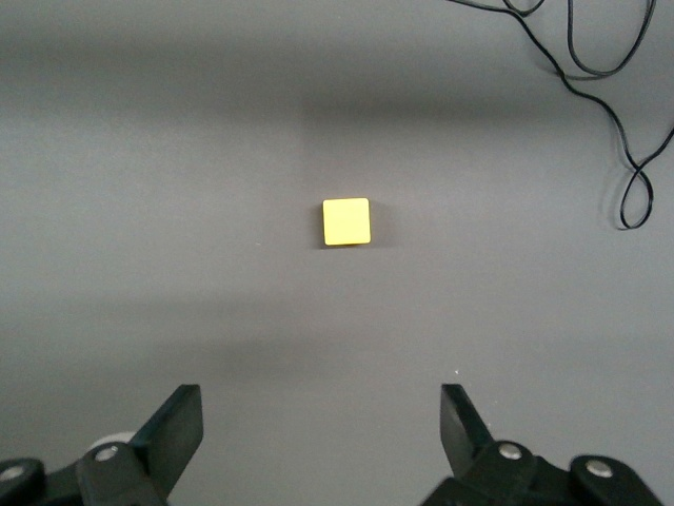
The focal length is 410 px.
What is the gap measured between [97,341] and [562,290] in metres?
0.603

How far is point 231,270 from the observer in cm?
51.4

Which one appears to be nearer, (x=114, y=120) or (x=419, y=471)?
(x=114, y=120)

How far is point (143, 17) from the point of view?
18.89 inches

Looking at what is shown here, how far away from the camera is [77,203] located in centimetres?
50.6

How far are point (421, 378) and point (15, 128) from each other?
1.959 feet

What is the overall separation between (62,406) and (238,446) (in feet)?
0.790

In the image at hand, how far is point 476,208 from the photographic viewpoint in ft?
1.646

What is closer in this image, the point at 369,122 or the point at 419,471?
the point at 369,122

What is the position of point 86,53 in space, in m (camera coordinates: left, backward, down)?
(0.304, -0.485, -0.242)

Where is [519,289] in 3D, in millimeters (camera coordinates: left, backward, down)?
(-227, -513, 44)

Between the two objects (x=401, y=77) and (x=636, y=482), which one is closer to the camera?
(x=636, y=482)

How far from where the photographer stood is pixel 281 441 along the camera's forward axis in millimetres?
542

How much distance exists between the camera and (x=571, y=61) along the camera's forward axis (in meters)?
0.480

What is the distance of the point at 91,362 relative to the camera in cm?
53.1

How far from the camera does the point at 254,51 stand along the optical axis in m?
0.482

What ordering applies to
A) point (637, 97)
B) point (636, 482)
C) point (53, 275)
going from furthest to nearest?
point (53, 275)
point (637, 97)
point (636, 482)

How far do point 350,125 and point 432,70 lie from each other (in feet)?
0.385

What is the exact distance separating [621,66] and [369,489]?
2.032 ft

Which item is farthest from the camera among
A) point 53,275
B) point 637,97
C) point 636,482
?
point 53,275

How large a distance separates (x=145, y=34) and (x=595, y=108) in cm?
54.6

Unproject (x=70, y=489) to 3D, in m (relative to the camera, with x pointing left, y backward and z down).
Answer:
(0.067, -0.100, 0.058)

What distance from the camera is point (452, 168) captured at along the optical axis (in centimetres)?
49.6
